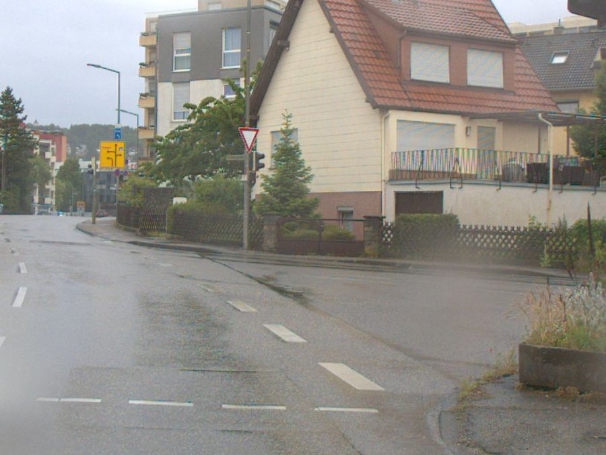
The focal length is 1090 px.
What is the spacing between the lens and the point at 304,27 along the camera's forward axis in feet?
124

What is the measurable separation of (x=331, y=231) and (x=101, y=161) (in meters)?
32.0

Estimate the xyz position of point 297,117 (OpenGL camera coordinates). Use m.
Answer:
(-0.19, 3.66, -38.16)

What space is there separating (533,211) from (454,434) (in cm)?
2689

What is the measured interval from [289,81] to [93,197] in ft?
88.5

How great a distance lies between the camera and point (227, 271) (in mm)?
22545

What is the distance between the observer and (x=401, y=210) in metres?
33.9

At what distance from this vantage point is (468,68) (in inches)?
1458

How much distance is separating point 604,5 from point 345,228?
26674mm

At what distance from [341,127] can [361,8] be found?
4.07 meters

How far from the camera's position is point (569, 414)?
25.2 ft

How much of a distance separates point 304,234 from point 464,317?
17862 mm

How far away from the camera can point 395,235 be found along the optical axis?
3044 cm

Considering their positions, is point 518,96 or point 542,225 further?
point 518,96

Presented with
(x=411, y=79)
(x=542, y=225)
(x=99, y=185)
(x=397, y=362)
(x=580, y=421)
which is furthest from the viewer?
(x=99, y=185)

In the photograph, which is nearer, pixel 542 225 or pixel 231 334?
pixel 231 334

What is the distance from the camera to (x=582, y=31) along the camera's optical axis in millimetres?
61357

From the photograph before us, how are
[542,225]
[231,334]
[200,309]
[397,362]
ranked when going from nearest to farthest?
[397,362] → [231,334] → [200,309] → [542,225]

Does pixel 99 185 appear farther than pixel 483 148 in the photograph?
Yes

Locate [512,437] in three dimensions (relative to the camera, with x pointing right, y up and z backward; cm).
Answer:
(135, -131, -730)

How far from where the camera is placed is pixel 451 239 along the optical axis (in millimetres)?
31354

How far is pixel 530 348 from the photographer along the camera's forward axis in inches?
345

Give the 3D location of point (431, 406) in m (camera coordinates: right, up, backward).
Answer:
(0.98, -1.30, -8.53)
